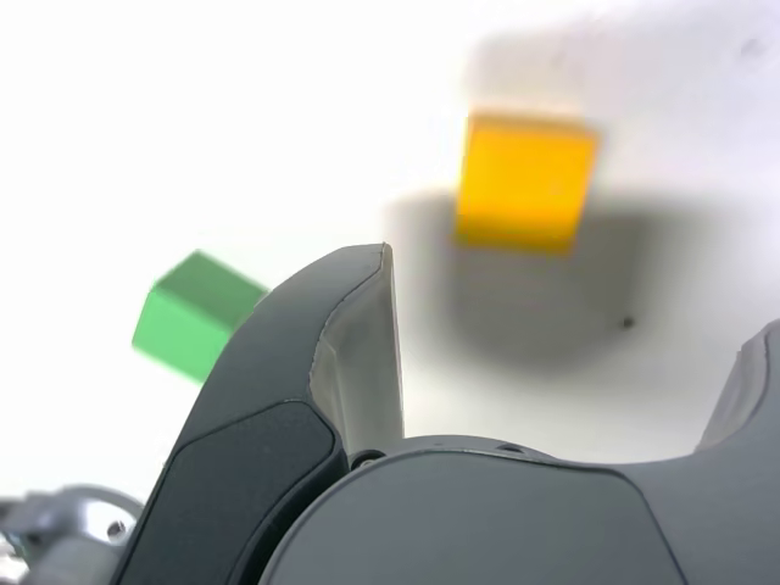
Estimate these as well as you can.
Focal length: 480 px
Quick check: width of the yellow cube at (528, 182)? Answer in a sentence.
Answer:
Side to side, the width of the yellow cube at (528, 182) is about 4.1 cm.
